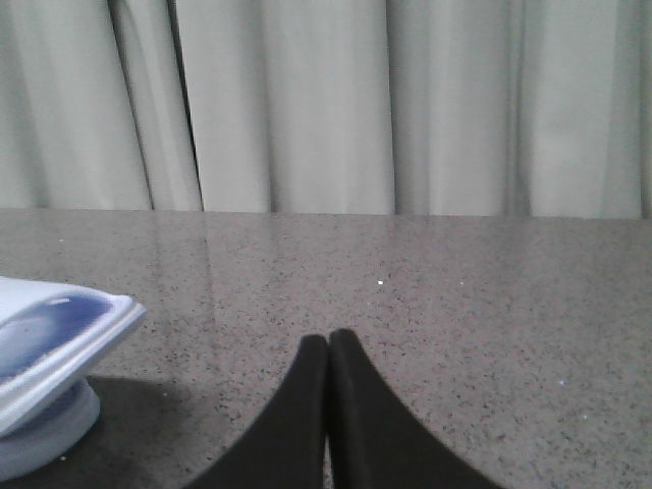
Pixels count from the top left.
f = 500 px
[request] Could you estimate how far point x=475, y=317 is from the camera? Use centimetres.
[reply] 39.4 cm
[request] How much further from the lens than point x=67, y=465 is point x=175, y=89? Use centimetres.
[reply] 37.2 cm
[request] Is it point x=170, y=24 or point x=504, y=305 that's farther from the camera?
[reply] point x=170, y=24
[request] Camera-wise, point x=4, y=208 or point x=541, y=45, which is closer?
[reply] point x=541, y=45
